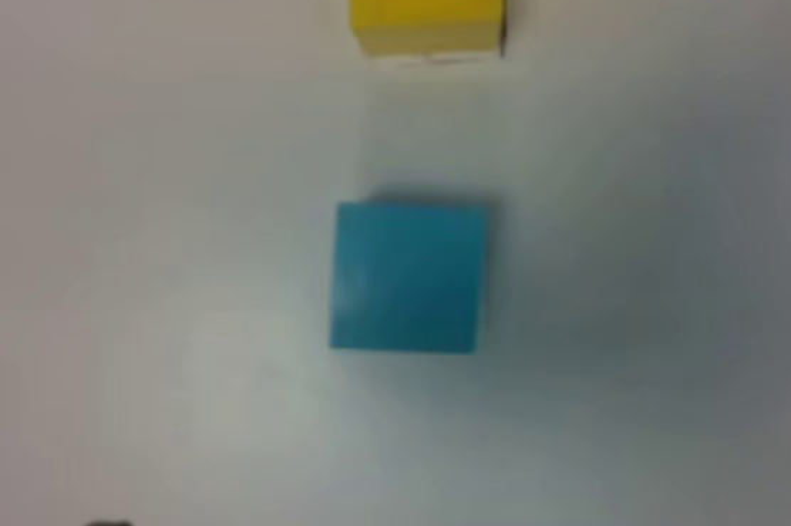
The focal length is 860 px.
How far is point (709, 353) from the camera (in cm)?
28.0
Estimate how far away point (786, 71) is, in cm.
27.5
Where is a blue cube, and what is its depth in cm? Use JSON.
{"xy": [409, 276], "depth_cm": 23.6}
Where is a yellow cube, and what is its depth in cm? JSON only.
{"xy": [428, 20], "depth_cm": 23.2}
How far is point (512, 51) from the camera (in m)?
0.272
